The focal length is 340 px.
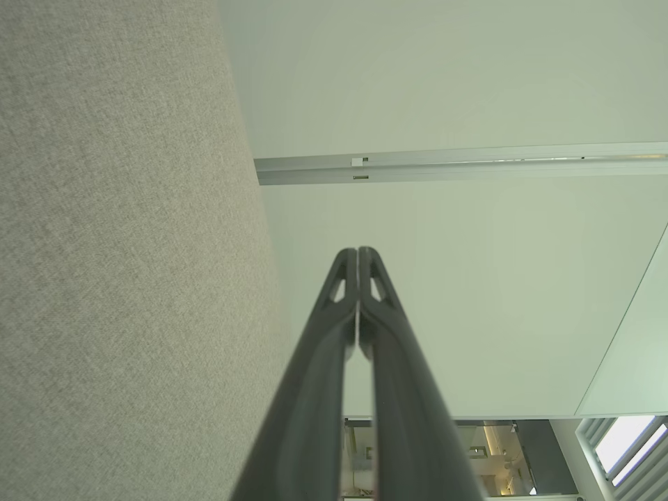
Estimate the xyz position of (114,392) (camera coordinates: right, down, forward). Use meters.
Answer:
(-0.121, 0.078, 0.191)

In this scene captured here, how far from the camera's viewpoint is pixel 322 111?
690 millimetres

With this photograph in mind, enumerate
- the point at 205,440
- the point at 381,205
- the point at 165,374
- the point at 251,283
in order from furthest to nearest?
the point at 381,205, the point at 251,283, the point at 205,440, the point at 165,374

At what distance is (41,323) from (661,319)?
1.33 metres

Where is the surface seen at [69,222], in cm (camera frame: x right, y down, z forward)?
(-12.5, -1.3, 16.2)

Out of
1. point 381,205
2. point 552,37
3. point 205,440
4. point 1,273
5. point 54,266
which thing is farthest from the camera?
point 381,205

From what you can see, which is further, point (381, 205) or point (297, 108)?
point (381, 205)

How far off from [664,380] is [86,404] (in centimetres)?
155.0

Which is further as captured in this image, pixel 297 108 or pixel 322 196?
pixel 322 196

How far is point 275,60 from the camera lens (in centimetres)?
64.0

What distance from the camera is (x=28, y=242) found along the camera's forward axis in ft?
0.47

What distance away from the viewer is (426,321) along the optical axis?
1.01m

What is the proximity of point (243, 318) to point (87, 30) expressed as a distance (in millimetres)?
267

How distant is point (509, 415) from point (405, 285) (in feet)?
2.41

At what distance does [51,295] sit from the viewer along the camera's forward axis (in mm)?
156

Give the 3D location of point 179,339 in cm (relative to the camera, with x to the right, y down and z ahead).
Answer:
(-11.0, 6.4, 24.9)

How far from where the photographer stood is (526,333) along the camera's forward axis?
3.275ft

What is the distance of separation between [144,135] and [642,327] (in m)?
1.29

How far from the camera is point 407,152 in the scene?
2.389ft

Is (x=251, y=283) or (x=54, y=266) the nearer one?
(x=54, y=266)

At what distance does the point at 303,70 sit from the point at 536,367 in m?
1.10

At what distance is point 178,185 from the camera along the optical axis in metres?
0.25

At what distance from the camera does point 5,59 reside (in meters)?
0.13
